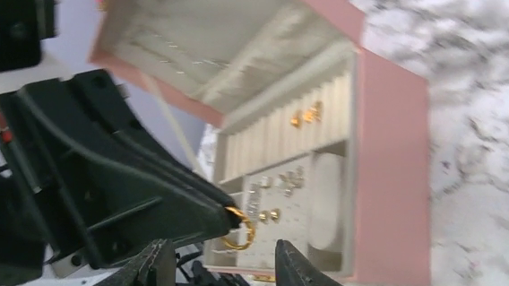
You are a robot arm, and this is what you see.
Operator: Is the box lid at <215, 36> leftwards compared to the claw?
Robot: Yes
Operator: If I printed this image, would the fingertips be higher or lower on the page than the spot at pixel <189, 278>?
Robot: Higher
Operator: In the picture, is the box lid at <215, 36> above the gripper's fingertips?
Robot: Yes
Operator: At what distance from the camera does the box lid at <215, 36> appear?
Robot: 13.7 inches
